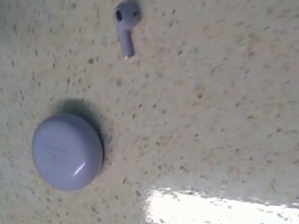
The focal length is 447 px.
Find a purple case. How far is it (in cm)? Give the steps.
Pixel: (67, 151)
Edge pixels: (68, 113), (68, 190)
Apparent span = 190 - 113 = 77 px
Real span ≈ 4.8 cm
Distance from the camera = focal length * real span / apparent span = 447 * 4.8 / 77 = 27.9 cm
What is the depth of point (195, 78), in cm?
24.8
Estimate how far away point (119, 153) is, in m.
0.277
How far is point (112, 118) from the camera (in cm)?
27.6
